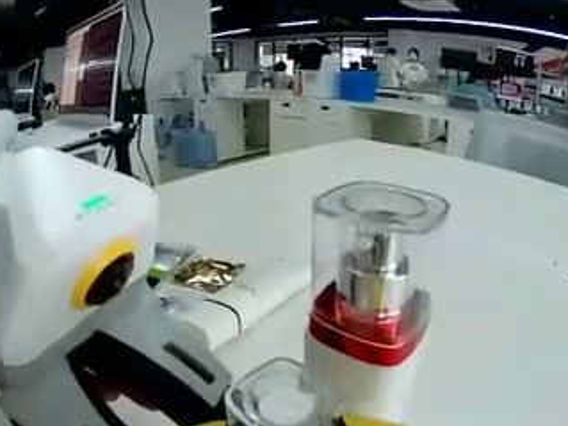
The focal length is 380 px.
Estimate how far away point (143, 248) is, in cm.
11.9
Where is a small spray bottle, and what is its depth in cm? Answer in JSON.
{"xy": [373, 229], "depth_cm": 10.7}
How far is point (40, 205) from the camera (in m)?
0.088
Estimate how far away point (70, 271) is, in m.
0.092
